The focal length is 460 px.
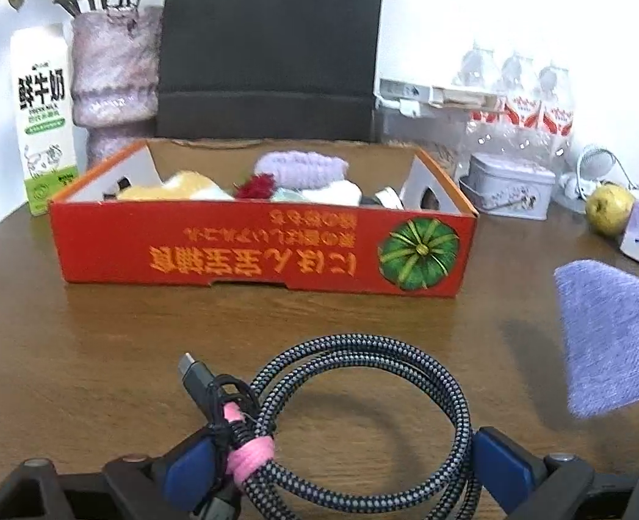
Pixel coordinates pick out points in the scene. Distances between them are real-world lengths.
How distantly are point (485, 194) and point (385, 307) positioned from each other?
11.24 inches

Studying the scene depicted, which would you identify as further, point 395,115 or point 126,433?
point 395,115

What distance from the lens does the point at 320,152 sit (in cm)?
51.3

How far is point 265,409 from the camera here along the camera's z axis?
0.480 feet

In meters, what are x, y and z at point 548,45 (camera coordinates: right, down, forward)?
(0.334, -0.337, 0.572)

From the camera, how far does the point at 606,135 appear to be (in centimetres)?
57.8

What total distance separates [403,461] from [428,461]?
0.043 feet

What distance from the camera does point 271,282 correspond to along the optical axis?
0.35 meters

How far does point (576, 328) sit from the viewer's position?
0.732 ft

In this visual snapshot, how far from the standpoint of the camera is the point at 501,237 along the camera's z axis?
47.5 centimetres

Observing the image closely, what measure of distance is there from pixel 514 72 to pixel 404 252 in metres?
0.43

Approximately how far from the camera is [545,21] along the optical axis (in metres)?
0.56

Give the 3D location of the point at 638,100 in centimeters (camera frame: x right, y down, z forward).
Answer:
(52.3, -29.1, 59.7)

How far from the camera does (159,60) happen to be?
0.48 m

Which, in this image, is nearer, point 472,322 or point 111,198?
point 472,322

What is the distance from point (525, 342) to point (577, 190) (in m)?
0.43

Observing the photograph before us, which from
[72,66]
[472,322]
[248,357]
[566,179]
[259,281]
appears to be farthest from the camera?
[566,179]

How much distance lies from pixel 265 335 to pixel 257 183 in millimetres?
196

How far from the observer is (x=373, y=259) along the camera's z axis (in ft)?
1.08

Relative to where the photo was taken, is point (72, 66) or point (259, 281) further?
point (72, 66)

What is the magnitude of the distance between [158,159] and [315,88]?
7.93 inches

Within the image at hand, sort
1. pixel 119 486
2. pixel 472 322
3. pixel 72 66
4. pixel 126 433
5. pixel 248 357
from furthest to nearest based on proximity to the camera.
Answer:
pixel 72 66 → pixel 472 322 → pixel 248 357 → pixel 126 433 → pixel 119 486

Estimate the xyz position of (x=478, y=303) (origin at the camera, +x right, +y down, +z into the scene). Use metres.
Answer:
(0.124, 0.033, 0.342)
